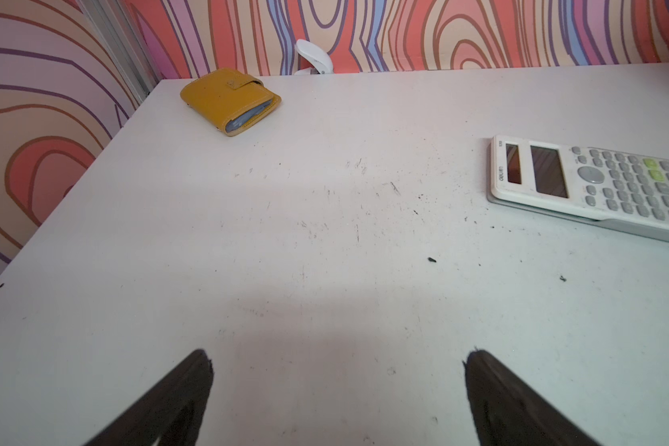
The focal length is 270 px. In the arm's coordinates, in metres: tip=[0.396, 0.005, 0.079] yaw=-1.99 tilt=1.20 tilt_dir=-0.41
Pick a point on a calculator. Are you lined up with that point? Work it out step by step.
Calculator: at (649, 196)
Where the gripper would land if it went straight down: (341, 403)
Gap right in the picture ≈ 0.236 m
Gap up in the picture ≈ 0.118 m
Picture right, in the arm's axes = (cos(yaw), sin(yaw)) = (cos(-1.99), sin(-1.99)) = (-0.407, -0.913)
Picture up, in the arm's axes = (-sin(yaw), cos(yaw)) = (0.913, -0.407)
Move = gap right * picture right + gap up * picture up = 0.236 * (-0.407, -0.913) + 0.118 * (0.913, -0.407) = (0.012, -0.263) m
Goal = tip + move = (0.396, 0.005) + (0.012, -0.263) = (0.408, -0.258) m
Length of the move = sqrt(0.012^2 + (-0.263)^2) = 0.263 m
Lined up (within 0.02 m)? 0.263 >= 0.02, so no
